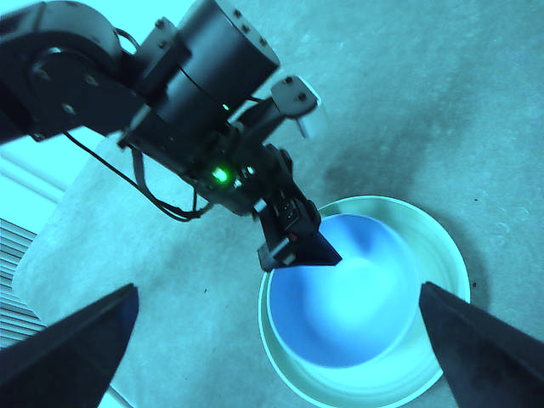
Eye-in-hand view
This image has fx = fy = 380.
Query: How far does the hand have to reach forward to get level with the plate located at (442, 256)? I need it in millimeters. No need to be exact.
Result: 199 mm.
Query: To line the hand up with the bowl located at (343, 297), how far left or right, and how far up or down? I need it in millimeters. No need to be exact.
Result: Right by 64 mm, down by 152 mm.
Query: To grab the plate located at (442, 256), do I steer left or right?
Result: Right.
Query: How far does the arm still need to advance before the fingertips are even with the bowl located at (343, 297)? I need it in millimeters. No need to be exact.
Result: 214 mm.
